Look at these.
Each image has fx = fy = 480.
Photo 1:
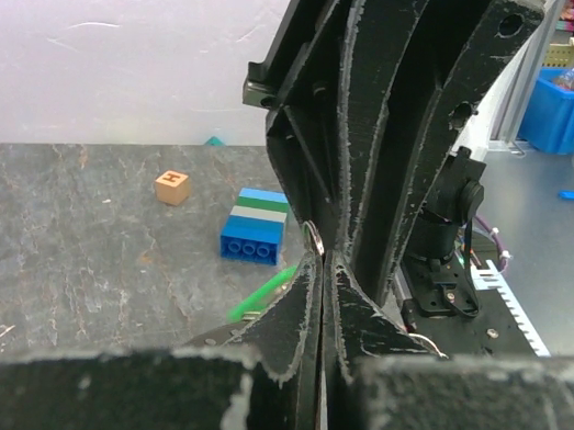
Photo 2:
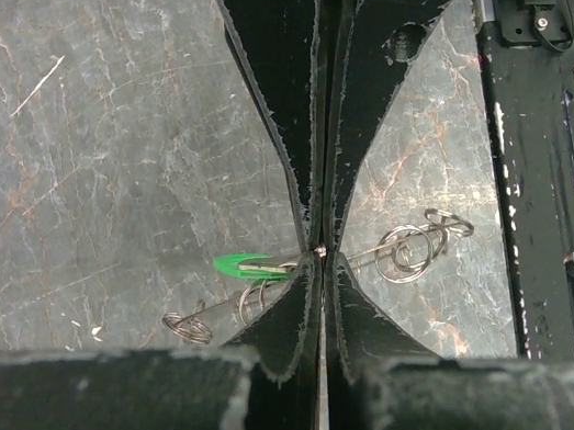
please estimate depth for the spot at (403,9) 84 millimeters
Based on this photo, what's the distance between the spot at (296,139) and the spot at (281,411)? 73 millimeters
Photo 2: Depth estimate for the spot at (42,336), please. 393 millimeters
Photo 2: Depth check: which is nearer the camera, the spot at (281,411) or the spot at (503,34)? the spot at (281,411)
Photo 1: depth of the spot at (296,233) 584 millimeters
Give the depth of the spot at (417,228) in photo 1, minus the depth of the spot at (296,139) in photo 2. 400 millimeters
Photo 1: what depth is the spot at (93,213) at 593 millimeters
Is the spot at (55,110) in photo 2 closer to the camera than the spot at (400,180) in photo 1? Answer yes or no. no
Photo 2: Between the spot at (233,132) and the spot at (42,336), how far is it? 222 millimeters
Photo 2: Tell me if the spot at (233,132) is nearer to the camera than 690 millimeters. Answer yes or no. yes
